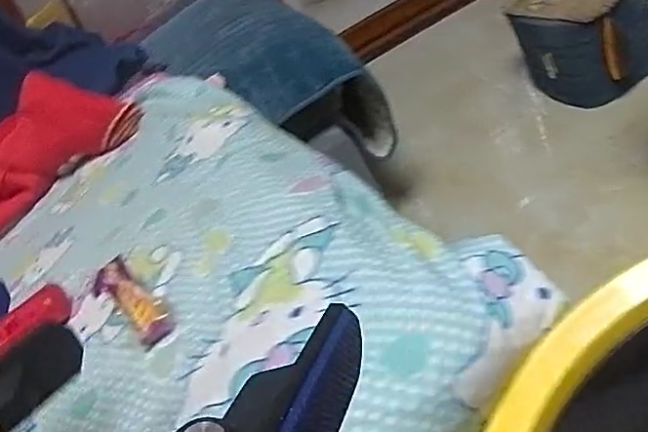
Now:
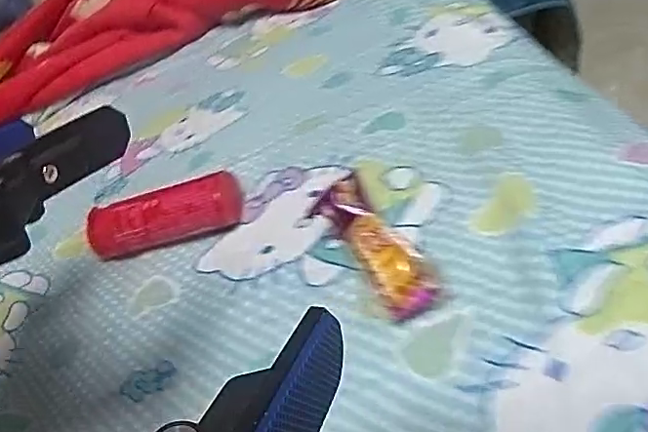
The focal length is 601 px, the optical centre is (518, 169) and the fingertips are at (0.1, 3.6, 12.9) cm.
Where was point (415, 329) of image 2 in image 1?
[157, 350]
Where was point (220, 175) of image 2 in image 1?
[49, 287]
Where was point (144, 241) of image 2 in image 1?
[10, 346]
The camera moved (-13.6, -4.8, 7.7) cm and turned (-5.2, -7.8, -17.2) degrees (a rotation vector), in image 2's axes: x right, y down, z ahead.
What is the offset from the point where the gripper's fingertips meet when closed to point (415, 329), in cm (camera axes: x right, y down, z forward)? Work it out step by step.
In image 1: (157, 350)
Lens distortion: too large to triangulate
Depth ≈ 23.1 cm
Right of the camera ≈ -4.1 cm
Down from the camera ≈ 6.4 cm
From the fingertips = (right, down, depth) − fingertips = (-4.1, 6.4, 23.1) − (0.1, 3.6, 12.9) = (-4.2, 2.8, 10.2) cm
Would closing now pinch that exact spot? no
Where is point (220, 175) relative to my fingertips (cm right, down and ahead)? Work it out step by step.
In image 1: (49, 287)
Lens distortion: too large to triangulate
Depth ≈ 29.5 cm
Right of the camera ≈ -16.1 cm
Down from the camera ≈ 0.3 cm
From the fingertips = (right, down, depth) − fingertips = (-16.1, 0.3, 29.5) − (0.1, 3.6, 12.9) = (-16.2, -3.3, 16.6) cm
Would closing now pinch that exact spot? no
